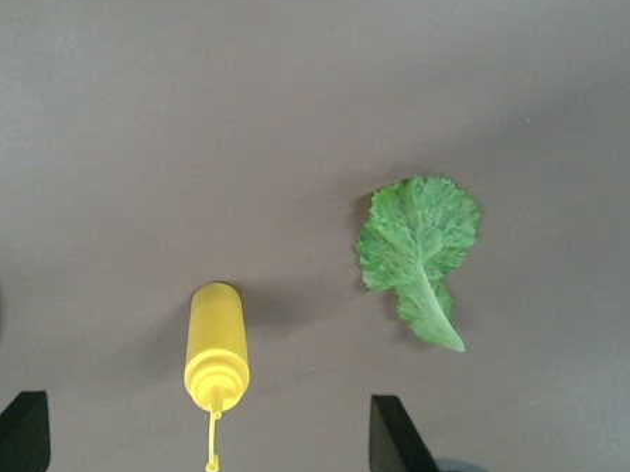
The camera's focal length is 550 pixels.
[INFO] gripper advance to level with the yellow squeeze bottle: 8.4 inches
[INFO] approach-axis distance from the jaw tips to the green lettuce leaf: 13.2 inches
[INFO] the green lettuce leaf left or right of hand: right
